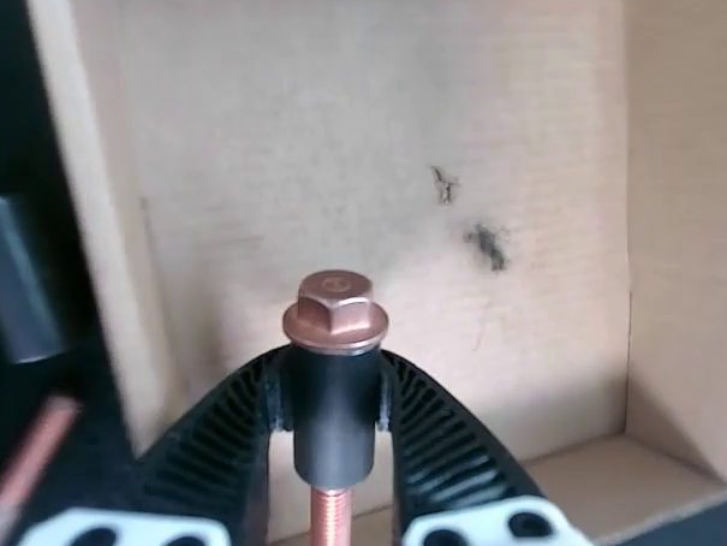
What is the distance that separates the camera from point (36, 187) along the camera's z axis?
0.126 metres

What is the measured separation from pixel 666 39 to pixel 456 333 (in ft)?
0.348

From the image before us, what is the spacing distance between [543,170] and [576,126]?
0.66 inches

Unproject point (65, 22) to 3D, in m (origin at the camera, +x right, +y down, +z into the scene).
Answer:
(-0.046, -0.038, 0.084)

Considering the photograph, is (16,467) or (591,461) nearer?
(16,467)

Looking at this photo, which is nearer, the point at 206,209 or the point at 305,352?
the point at 305,352

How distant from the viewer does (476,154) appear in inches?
6.19

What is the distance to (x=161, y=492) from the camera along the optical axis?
0.269ft

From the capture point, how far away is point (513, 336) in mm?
173

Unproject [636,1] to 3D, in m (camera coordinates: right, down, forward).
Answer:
(0.082, -0.081, 0.162)

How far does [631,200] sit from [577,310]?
0.130ft

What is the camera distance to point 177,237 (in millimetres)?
136

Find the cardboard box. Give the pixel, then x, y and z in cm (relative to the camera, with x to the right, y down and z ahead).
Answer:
[332,138], at (-0.8, -3.6, 14.4)

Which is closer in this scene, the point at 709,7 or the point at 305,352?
the point at 305,352

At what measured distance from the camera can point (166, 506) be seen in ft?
0.260

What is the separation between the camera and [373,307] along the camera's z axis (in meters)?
0.116

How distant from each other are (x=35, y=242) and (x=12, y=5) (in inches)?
2.04

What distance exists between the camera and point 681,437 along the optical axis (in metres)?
0.172
